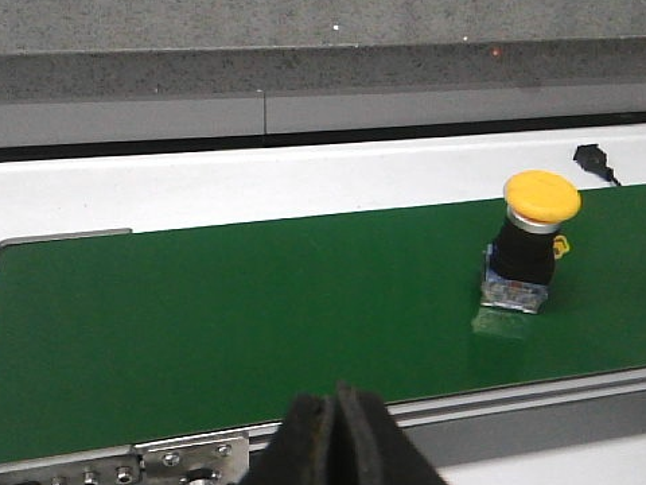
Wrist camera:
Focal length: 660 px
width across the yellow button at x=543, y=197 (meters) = 0.038
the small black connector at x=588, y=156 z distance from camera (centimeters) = 61.1
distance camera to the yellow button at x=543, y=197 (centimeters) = 34.4
